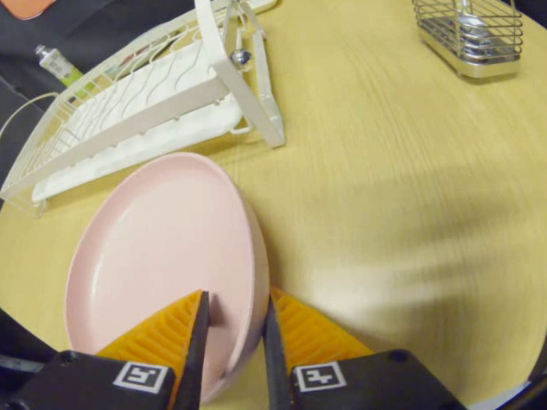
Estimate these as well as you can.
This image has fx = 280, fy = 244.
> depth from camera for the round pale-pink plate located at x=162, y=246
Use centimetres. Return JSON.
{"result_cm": 18.7}
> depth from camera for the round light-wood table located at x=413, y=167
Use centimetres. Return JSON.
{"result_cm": 16.1}
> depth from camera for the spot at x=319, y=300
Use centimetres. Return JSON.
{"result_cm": 14.5}
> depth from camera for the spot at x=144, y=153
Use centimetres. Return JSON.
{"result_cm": 22.8}
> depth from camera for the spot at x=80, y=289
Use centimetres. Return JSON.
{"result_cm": 18.7}
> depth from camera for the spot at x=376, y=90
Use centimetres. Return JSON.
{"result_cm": 20.2}
